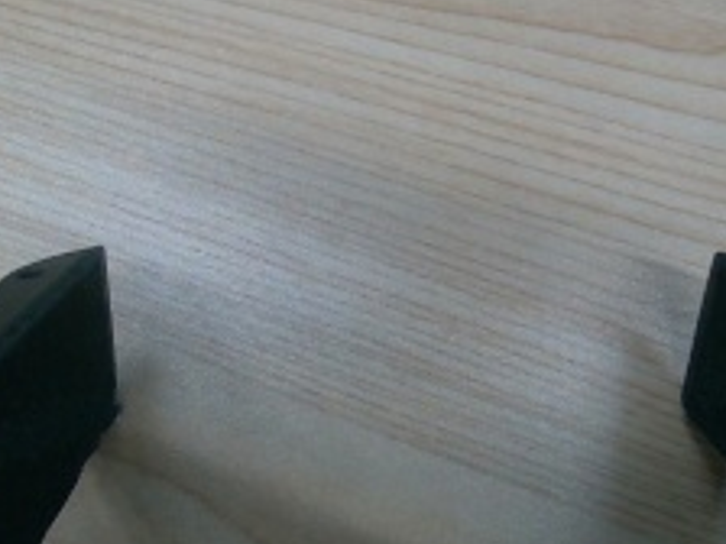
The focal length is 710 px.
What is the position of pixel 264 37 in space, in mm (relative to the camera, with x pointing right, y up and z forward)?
(-19, 44, 130)

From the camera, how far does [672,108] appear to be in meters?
0.13

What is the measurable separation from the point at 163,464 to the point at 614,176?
0.08 metres

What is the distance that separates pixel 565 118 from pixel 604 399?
50 millimetres

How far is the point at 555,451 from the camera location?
0.10 meters

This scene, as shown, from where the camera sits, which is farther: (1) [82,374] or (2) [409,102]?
(2) [409,102]

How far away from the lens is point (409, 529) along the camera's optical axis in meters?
0.09

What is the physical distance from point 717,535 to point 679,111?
2.77 inches

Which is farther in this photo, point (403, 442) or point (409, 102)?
point (409, 102)

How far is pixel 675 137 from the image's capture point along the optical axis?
0.403ft

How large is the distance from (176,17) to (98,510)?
0.293ft

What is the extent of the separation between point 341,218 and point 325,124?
0.063 ft

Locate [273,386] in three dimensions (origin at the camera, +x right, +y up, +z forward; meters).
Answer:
(-0.013, -0.016, 0.101)

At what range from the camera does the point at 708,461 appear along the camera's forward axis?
9.8cm

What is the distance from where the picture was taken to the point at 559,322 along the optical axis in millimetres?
107

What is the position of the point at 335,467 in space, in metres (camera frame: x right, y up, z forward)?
(-0.004, -0.027, 0.096)

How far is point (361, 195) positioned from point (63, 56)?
63 millimetres

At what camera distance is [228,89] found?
124 millimetres

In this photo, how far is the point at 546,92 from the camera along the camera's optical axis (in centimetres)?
12.6

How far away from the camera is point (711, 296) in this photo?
8.7 cm

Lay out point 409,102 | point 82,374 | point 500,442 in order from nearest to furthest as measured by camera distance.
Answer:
1. point 82,374
2. point 500,442
3. point 409,102

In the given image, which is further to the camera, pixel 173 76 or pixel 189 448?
pixel 173 76

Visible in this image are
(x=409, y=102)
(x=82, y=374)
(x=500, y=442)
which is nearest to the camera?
(x=82, y=374)
